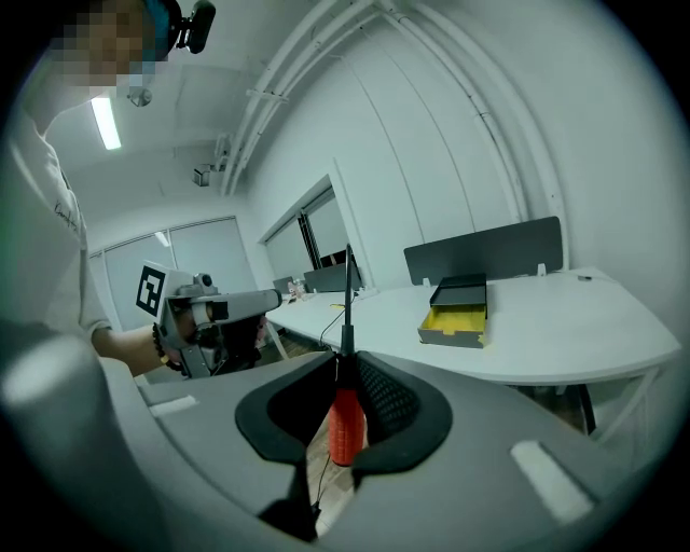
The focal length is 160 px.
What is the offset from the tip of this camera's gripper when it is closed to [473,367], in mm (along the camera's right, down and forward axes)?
(312, 175, 193)

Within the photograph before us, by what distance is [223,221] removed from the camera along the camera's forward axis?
2391mm

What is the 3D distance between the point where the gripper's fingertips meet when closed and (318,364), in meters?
0.019

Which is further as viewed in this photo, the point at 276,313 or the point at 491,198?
the point at 276,313

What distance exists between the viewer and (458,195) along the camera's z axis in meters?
0.733

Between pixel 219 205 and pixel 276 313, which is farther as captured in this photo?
pixel 219 205

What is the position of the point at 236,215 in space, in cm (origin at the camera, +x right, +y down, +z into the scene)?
(-201.7, -105.3, 254.9)

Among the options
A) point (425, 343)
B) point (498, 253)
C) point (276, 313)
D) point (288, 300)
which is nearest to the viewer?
point (425, 343)

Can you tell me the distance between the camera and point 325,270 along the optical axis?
5.020 feet

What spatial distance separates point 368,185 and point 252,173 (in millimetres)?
2361

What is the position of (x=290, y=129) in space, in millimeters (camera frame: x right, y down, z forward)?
(-628, -1586, 1407)

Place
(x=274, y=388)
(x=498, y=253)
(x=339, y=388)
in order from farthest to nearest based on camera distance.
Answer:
1. (x=498, y=253)
2. (x=339, y=388)
3. (x=274, y=388)

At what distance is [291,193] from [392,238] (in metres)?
1.297

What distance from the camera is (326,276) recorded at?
1.545 metres

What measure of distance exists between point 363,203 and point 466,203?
26.83 inches

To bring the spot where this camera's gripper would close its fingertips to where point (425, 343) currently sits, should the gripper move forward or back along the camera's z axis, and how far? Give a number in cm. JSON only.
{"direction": "forward", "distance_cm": 35.3}

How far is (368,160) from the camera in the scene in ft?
3.311

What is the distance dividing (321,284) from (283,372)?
1.574 metres

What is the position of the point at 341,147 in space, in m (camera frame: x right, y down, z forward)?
(-0.047, -0.997, 1.103)

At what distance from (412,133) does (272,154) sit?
1842mm

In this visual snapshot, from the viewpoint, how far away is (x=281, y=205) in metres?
1.883

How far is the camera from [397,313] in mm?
724

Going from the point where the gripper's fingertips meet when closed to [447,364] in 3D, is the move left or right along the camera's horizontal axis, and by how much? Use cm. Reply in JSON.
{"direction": "right", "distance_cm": 26.4}

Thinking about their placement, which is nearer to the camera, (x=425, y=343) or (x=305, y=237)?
(x=425, y=343)

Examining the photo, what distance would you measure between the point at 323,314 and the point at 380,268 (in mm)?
533

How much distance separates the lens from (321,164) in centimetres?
128.5

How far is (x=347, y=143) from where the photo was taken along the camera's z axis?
41.84 inches
